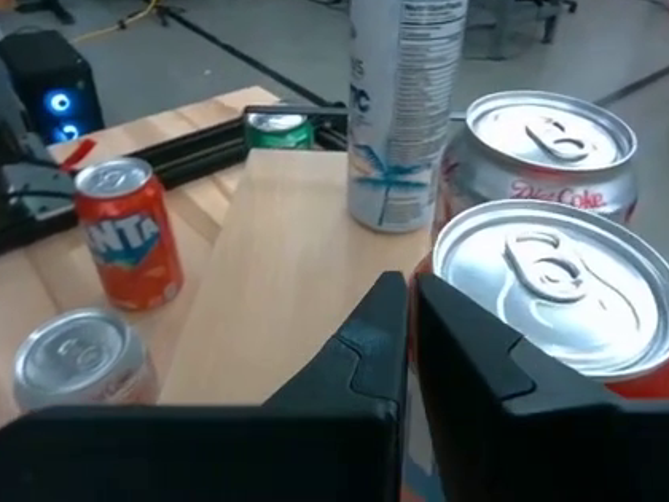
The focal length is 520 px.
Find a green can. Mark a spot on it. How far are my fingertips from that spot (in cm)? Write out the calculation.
Where the fingertips would meet: at (421, 298), depth ≈ 10.9 cm
Green can: at (276, 129), depth ≈ 46.3 cm
Forward = object depth − fingertip depth = 46.3 − 10.9 = 35.4 cm
Right of the fingertips ≈ -9.5 cm
Down from the fingertips ≈ -9.0 cm
Total distance = √(forward² + right² + down²) = √(35.4² + (-9.5)² + (-9.0)²) = 37.7 cm
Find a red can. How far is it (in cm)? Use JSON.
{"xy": [121, 192], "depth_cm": 38.1}
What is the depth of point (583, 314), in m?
0.12
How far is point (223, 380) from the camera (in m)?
0.23
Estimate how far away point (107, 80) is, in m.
2.84
